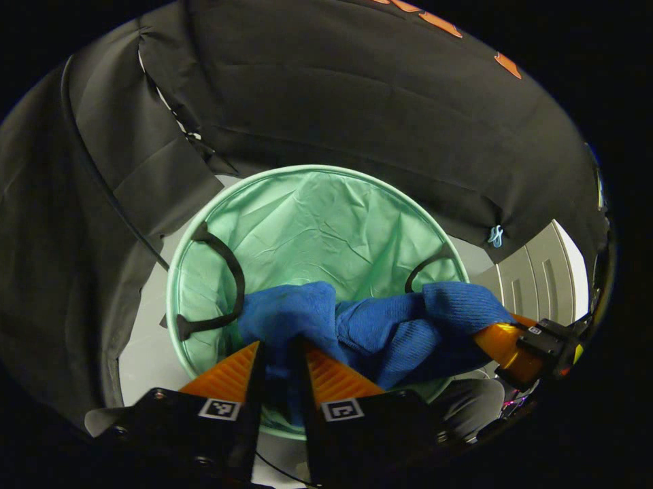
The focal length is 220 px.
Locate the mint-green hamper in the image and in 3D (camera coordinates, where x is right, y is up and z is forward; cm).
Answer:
[171, 272], at (-14.1, -2.9, 16.2)

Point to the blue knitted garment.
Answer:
[382, 326]

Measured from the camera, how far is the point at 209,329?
0.551 ft

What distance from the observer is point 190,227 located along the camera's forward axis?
0.195 metres

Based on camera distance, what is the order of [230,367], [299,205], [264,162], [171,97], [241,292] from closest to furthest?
1. [230,367]
2. [241,292]
3. [299,205]
4. [171,97]
5. [264,162]

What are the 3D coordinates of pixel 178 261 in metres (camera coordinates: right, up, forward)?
(-0.140, -0.019, 0.173)

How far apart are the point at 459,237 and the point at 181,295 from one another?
132.0 centimetres

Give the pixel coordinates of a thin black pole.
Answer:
(103, 183)

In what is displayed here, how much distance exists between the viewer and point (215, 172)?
889 mm

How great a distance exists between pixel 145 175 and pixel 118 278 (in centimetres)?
45.9

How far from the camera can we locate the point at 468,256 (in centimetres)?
106.2

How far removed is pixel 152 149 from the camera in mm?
559

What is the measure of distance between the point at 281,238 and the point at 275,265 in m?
0.084

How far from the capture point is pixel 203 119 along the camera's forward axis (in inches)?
25.57

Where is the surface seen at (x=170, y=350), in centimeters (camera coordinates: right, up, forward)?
(-44.2, -36.3, 44.5)

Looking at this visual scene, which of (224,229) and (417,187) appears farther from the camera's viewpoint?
(417,187)

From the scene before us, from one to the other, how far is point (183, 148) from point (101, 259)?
2.009ft

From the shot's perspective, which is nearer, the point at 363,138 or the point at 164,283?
the point at 164,283

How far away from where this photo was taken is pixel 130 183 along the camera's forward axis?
0.521m

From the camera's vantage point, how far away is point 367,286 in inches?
19.44
